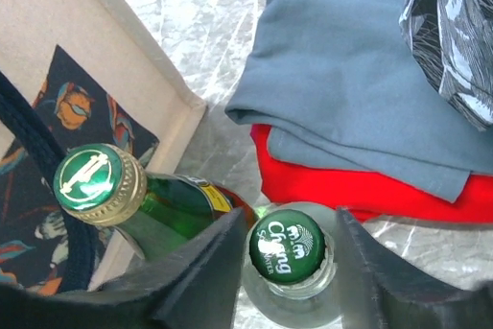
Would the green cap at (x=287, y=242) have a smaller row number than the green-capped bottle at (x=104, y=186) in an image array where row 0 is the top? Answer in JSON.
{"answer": "no"}
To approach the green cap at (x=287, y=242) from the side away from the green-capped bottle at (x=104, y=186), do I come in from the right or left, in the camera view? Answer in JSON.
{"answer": "right"}
